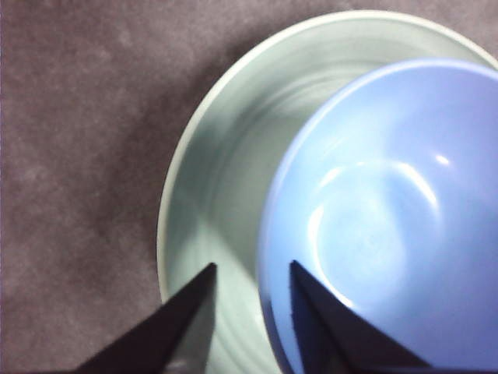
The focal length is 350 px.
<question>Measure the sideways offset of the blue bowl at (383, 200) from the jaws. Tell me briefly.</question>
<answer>Estimate: 6.0 centimeters to the right.</answer>
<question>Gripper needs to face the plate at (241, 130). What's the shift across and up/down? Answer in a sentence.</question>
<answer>Move 0.7 centimeters to the left and 4.0 centimeters up to align with the plate at (241, 130).</answer>
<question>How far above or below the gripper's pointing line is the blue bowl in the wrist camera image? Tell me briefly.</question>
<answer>Move 0.6 centimeters up.</answer>
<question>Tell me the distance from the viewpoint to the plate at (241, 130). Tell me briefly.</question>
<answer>15.6 centimeters, roughly.</answer>
